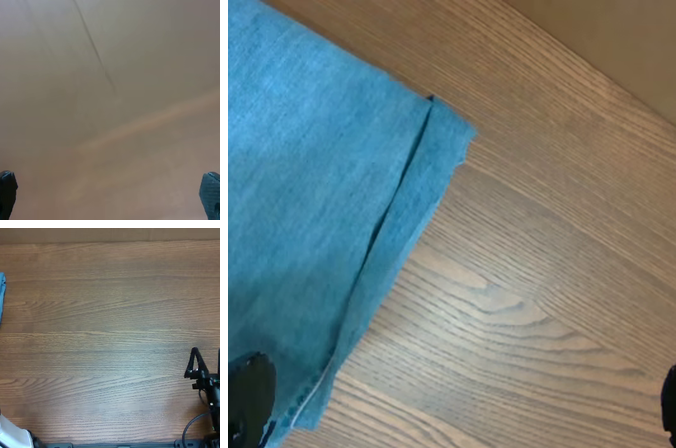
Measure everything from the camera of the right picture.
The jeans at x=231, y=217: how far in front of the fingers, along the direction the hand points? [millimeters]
I'd say 189 millimeters.
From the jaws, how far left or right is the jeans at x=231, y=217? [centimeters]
Close to 16.7 centimeters left.
